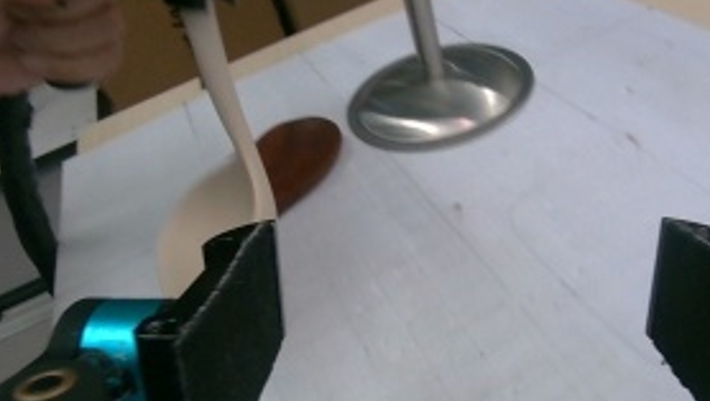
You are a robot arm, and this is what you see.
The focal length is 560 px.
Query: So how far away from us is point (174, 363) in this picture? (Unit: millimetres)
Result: 67 millimetres
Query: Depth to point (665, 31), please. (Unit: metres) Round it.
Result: 0.41 metres
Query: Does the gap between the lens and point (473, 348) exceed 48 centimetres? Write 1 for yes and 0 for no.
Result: 0
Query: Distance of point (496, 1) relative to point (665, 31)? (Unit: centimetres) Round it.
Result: 17 centimetres
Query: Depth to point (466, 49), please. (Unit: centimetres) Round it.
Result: 46 centimetres
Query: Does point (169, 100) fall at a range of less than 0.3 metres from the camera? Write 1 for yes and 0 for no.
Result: 0
